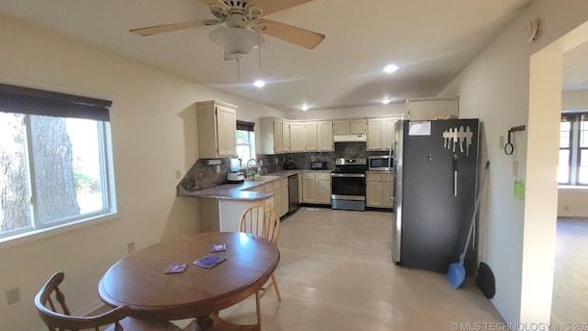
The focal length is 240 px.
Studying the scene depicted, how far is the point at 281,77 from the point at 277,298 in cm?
268

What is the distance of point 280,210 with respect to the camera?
4742 millimetres

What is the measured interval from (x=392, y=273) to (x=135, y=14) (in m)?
3.40

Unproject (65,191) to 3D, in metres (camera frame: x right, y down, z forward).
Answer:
(-2.03, 0.23, 2.10)

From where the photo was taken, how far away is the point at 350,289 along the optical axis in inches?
97.6

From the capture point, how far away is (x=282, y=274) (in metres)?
2.76

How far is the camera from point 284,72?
3103 mm

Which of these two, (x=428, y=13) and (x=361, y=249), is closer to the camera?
(x=428, y=13)

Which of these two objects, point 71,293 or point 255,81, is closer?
point 71,293

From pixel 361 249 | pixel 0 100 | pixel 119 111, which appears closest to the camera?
pixel 0 100

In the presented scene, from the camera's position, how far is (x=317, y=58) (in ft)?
8.62

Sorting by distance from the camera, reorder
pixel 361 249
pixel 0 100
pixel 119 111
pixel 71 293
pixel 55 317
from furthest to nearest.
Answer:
pixel 361 249 → pixel 119 111 → pixel 71 293 → pixel 0 100 → pixel 55 317

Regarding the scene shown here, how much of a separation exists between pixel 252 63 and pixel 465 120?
237cm

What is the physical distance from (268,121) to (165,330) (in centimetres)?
427

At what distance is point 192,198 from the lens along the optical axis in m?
3.41

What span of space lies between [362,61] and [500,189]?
6.01ft

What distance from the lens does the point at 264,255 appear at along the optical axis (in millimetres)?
1622

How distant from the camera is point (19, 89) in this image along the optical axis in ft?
5.67

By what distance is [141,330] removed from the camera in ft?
4.39

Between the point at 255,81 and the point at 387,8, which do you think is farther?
the point at 255,81

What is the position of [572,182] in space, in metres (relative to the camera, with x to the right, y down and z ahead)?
(5.46, 0.33, 4.84)

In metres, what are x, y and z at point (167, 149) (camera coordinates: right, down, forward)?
(-1.59, -0.20, 3.00)

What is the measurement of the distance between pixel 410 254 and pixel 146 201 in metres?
3.12
